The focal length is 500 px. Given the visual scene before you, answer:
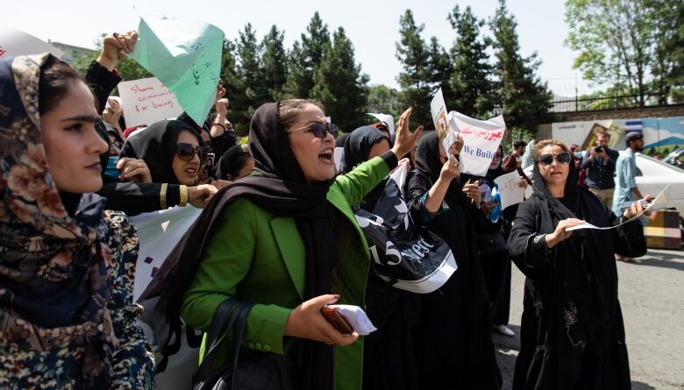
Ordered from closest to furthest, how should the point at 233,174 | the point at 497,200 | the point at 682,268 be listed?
the point at 233,174 → the point at 497,200 → the point at 682,268

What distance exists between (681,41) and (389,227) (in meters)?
38.8

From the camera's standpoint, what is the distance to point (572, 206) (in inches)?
124

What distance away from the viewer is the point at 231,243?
1.78 m

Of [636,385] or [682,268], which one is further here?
[682,268]

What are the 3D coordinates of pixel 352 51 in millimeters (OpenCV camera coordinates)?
(894, -11724, 40500)

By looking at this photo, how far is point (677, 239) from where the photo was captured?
8797mm

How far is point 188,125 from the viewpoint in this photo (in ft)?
8.49

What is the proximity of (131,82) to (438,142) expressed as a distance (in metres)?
2.32

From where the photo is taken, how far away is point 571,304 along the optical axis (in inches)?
116

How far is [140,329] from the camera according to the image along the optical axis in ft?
5.14

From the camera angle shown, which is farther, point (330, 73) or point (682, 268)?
point (330, 73)

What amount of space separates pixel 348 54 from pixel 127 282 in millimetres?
40045

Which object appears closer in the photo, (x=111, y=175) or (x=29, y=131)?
(x=29, y=131)

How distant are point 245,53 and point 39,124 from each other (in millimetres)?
46706

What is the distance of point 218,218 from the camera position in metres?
1.78

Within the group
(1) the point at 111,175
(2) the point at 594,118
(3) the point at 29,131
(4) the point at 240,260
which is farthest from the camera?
(2) the point at 594,118

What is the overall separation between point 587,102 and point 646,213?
120ft

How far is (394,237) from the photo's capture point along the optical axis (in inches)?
111

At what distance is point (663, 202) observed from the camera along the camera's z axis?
9.15ft

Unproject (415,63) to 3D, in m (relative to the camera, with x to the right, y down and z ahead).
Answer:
(5.65, -10.15, 38.34)

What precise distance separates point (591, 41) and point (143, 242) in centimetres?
4246

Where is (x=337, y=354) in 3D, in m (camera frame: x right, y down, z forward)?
(-0.02, 0.68, 2.11)
